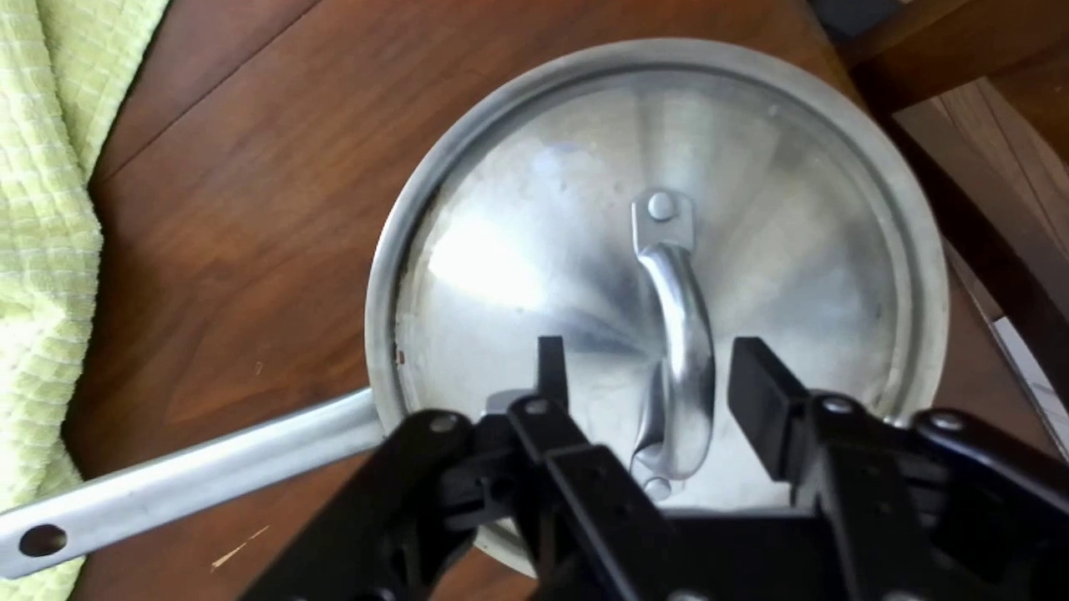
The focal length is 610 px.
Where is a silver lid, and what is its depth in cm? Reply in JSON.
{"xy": [666, 199], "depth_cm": 18.8}
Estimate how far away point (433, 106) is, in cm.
27.8
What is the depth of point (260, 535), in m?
0.33
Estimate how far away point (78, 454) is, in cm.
32.4
